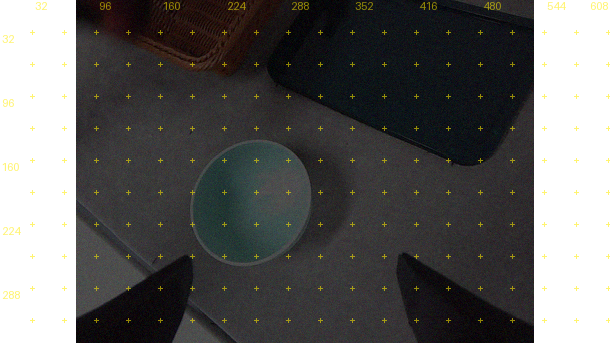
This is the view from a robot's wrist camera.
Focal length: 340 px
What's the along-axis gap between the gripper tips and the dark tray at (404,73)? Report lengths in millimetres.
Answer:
278 mm
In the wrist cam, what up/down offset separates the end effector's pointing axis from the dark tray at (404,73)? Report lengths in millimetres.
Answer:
up by 47 mm
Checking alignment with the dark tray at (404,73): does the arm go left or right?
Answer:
right
